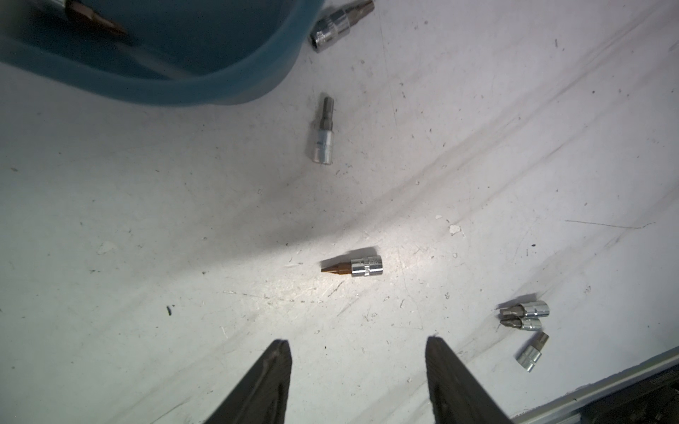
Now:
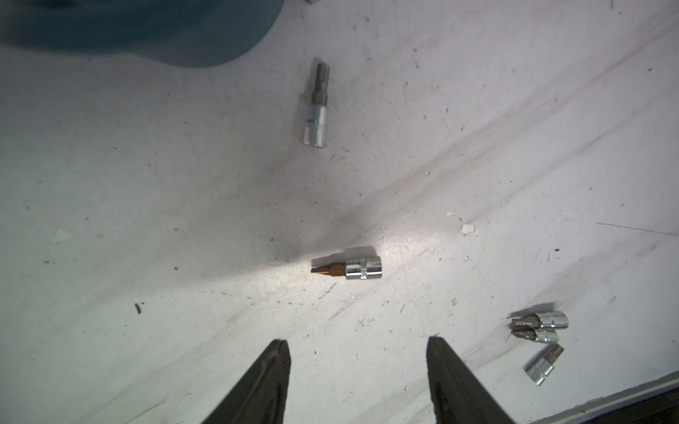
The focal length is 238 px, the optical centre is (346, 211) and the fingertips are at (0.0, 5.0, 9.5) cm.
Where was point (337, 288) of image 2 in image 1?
[344, 286]
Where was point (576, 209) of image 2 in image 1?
[546, 209]
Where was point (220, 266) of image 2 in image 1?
[242, 269]
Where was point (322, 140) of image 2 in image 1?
[329, 158]
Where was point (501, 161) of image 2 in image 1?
[478, 170]
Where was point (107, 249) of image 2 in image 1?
[145, 258]
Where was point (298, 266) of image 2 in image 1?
[309, 267]
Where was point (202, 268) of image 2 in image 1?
[226, 272]
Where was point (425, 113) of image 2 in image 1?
[412, 133]
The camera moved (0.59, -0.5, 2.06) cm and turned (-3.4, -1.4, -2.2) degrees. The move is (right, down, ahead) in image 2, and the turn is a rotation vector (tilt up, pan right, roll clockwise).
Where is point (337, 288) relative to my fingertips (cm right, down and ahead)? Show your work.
In image 1: (344, 286)
Lens distortion: small
Corrected for the turn = (344, 286) rotated by (3.4, 1.4, 2.2) degrees = (347, 271)
Parallax in y = 271 - 288 = -17 px
Pixels from centre = 271 - 211 = 60 px
Depth = (focal length · move down - pixels from centre · move ahead) / parallax = (238 · (-0.5) - 60 · 2.06) / (-17) = (-119 - 123.6) / (-17) = -242.6 / (-17) = 14.3 cm
Right of the camera ≈ -0.6 cm
Down from the camera ≈ 4.3 cm
From the fingertips = (right, down, depth) - fingertips = (-0.6, 4.3, 14.3) - (0.0, 5.0, 9.5) = (-0.6, -0.7, 4.8) cm
Between the fingers? no
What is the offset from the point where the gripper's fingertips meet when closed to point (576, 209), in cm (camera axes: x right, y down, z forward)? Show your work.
In image 1: (546, 209)
Lens distortion: small
Corrected for the turn = (546, 209) rotated by (3.4, 1.4, 2.2) degrees = (557, 203)
Parallax in x = 557 - 576 = -19 px
Pixels from centre = 557 - 346 = 211 px
Depth = (focal length · move right - pixels from centre · move ahead) / parallax = (238 · 0.59 - 211 · 2.06) / (-19) = (140.42 - 434.66) / (-19) = -294.24 / (-19) = 15.5 cm
Right of the camera = (x - centre x) · depth / focal length = (576 - 346) · 15.5 / 238 = 15.0 cm
Down from the camera = (y - centre y) · depth / focal length = (209 - 211) · 15.5 / 238 = -0.1 cm
From the fingertips = (right, down, depth) - fingertips = (15.0, -0.1, 15.5) - (0.0, 5.0, 9.5) = (15.0, -5.1, 6.0) cm
Between the fingers? no
